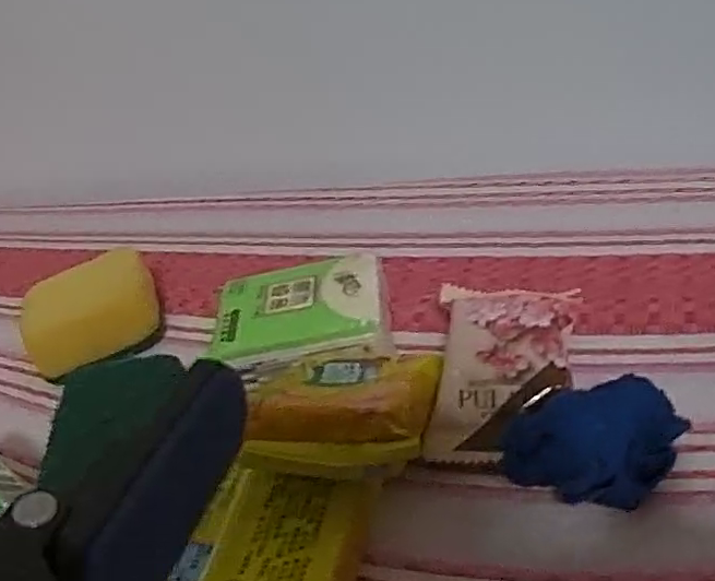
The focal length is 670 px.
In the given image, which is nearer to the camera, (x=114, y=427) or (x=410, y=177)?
(x=114, y=427)

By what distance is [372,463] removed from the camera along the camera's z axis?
6.89 inches

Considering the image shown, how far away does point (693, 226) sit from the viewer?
0.273 meters

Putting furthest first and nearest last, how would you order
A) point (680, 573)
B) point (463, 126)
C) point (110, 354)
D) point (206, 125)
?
point (206, 125) → point (463, 126) → point (110, 354) → point (680, 573)

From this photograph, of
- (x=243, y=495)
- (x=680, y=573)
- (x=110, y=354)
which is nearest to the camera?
(x=680, y=573)

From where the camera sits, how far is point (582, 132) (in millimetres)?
331

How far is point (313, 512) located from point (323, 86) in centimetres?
24.6

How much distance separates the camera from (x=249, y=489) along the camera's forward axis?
200 mm

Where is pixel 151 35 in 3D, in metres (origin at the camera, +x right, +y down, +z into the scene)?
(-0.132, -0.146, 0.378)

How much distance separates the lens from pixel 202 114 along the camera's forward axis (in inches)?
15.75

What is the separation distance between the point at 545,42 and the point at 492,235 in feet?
0.333

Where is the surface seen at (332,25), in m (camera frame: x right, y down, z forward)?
(-0.017, -0.138, 0.339)

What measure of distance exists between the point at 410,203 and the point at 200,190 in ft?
0.515

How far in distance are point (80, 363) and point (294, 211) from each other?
14.5 centimetres

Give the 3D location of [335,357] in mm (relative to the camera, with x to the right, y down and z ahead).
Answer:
(-8, 24, 240)

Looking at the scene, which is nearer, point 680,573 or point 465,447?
point 680,573

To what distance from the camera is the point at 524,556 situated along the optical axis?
179 millimetres

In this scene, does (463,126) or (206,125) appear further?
(206,125)

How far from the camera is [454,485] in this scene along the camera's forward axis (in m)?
0.205

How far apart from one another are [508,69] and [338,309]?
162 millimetres

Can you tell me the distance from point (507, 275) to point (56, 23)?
1.102 feet

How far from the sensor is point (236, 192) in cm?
42.2

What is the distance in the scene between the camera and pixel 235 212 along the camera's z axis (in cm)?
38.3
